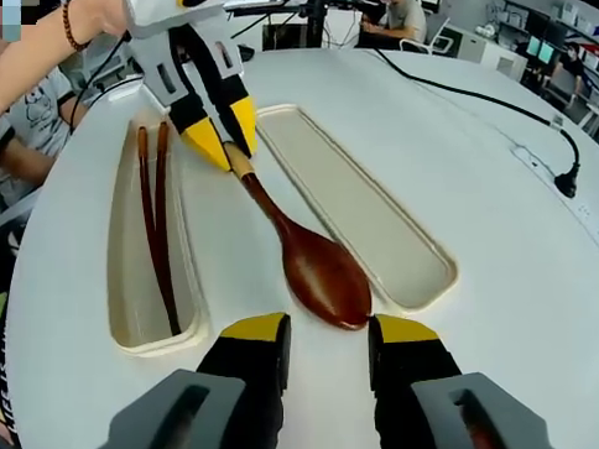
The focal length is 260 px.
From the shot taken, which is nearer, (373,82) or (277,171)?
(277,171)

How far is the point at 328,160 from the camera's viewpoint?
0.21 m

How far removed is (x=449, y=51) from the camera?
7.336 ft

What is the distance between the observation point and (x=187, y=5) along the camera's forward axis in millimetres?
112

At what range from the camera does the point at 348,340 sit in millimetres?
121

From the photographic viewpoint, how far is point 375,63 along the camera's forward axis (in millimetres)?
427

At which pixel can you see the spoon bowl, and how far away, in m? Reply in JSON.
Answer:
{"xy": [324, 273], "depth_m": 0.135}

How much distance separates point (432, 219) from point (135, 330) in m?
0.21

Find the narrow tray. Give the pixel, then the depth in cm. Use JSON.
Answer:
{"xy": [124, 329], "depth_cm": 11.2}

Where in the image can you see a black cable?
(484,97)

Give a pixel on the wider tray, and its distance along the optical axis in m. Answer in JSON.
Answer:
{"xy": [353, 205], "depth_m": 0.179}

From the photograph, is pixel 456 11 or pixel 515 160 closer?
pixel 515 160

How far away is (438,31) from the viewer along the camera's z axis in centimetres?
151.0

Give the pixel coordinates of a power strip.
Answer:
[590, 220]

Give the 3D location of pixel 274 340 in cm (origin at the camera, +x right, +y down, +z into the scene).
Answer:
(-1.0, 4.3, 9.0)

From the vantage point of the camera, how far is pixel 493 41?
7.056 feet

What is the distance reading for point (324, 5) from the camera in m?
0.51

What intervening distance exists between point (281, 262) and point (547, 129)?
0.57m

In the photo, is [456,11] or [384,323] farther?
[456,11]

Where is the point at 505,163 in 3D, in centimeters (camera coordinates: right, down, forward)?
(23.3, -6.4, 22.4)

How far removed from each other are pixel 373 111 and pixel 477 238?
0.19 metres
